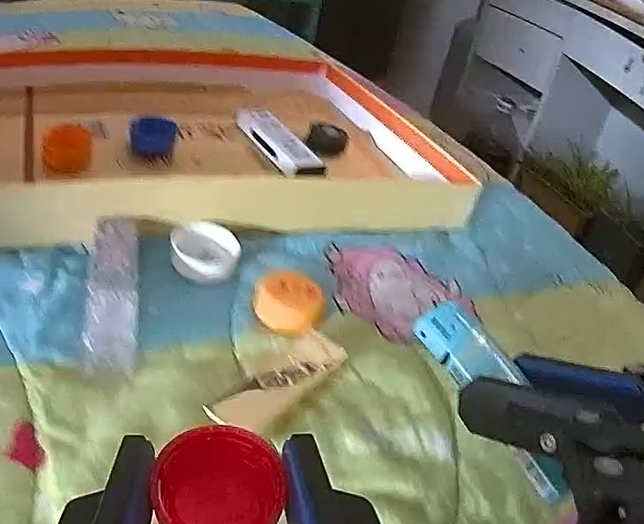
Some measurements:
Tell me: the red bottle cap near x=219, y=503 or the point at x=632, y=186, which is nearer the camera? Weighing the red bottle cap near x=219, y=503 against the point at x=632, y=186 for camera distance, the nearer is the red bottle cap near x=219, y=503.
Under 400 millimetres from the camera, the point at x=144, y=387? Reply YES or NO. YES
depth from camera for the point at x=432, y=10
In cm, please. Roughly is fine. Measured from the camera, the point at x=432, y=10 is 232 centimetres away.
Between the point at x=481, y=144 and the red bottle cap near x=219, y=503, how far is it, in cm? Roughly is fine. The Euclidean distance from the red bottle cap near x=219, y=503 to the point at x=481, y=144 measures 176 centimetres.
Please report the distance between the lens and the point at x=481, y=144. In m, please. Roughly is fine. The point at x=481, y=144 is at a depth of 1.72 metres.
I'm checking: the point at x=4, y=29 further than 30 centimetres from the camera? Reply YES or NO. YES
